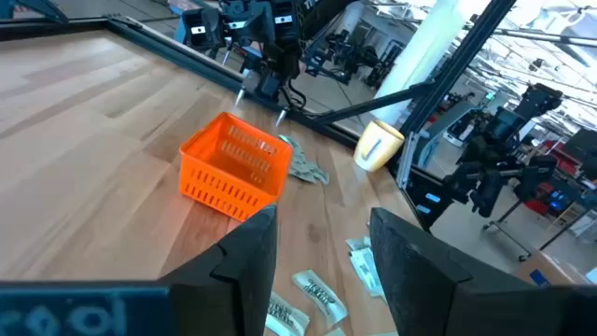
The vertical direction in the picture that takes the white packet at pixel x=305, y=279 to the bright-orange plastic bin at pixel x=235, y=158 is up.
The correct sideways move for the gripper to avoid the bright-orange plastic bin at pixel x=235, y=158 is to the right.
